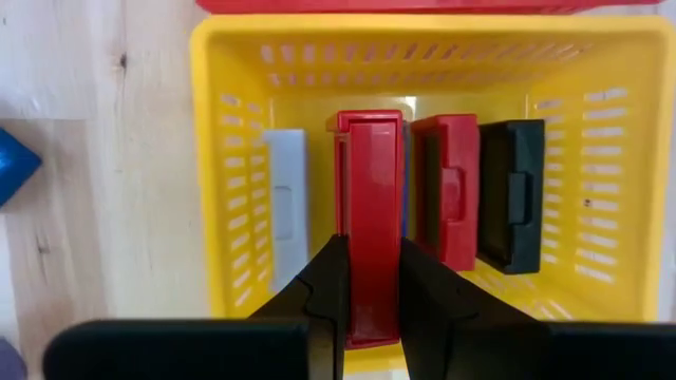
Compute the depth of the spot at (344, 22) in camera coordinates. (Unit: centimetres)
10.2
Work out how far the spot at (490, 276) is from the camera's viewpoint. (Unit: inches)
6.2
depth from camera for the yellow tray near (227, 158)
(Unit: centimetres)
11.3
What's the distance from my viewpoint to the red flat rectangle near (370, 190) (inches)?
3.4
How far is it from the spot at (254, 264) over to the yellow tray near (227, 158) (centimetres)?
4.2
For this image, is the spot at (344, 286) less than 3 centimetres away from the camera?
nope
